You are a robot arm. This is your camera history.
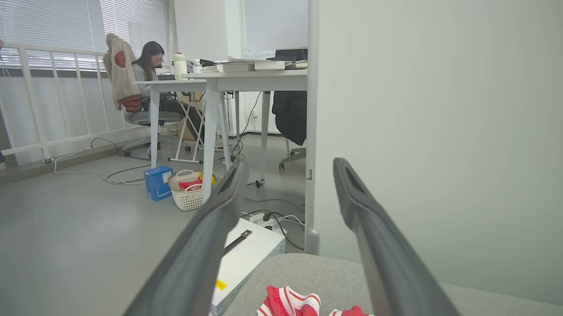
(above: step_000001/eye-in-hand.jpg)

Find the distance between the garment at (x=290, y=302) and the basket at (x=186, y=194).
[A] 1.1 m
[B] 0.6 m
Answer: A
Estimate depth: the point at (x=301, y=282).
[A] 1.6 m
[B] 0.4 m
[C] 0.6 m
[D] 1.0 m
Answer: B
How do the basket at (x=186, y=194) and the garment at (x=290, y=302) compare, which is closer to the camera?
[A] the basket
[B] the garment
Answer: B
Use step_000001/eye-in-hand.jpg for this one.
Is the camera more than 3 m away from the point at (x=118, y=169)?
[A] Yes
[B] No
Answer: B
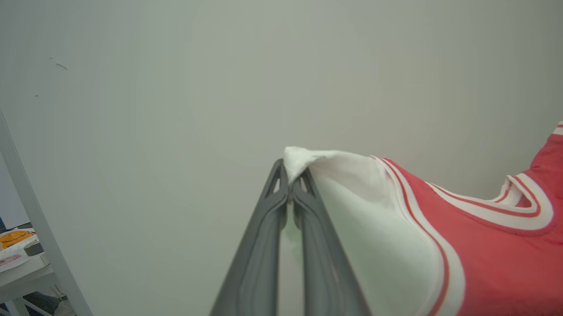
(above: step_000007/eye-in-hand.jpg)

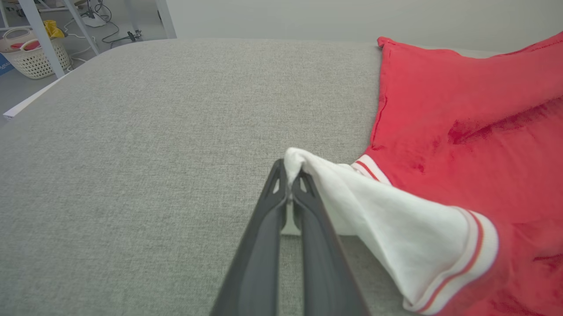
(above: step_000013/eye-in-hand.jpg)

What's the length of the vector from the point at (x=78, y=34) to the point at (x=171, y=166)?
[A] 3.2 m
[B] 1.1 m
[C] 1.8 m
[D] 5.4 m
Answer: C
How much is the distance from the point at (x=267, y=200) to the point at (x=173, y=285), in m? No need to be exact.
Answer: 0.1 m
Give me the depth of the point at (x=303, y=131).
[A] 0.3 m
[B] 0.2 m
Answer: B
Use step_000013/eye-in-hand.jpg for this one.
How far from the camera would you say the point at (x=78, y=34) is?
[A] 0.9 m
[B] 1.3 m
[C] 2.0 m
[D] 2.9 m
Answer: B
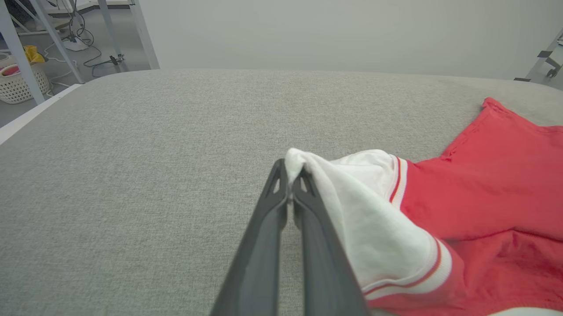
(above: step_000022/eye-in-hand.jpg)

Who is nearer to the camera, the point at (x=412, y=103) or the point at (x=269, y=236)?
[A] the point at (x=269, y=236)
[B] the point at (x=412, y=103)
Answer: A
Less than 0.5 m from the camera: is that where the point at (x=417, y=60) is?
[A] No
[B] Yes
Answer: A
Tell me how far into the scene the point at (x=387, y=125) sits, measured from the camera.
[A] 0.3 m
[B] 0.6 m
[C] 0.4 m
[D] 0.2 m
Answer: A
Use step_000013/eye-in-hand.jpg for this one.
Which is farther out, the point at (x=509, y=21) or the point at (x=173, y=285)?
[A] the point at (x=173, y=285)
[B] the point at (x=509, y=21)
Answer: B
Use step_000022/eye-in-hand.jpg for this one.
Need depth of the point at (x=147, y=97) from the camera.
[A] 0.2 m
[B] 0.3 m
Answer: B
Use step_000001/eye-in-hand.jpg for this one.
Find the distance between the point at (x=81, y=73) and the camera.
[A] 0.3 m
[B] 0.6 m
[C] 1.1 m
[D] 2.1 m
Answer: D
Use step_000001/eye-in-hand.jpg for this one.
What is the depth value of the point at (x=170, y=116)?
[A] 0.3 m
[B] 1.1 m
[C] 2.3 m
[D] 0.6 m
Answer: C
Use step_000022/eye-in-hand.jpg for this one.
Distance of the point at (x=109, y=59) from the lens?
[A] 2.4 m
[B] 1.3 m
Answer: B
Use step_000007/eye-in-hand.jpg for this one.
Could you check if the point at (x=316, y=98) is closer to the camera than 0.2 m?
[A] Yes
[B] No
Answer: B
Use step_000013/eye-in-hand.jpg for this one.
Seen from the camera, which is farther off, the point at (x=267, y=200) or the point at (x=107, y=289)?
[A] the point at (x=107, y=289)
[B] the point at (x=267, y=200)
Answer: A
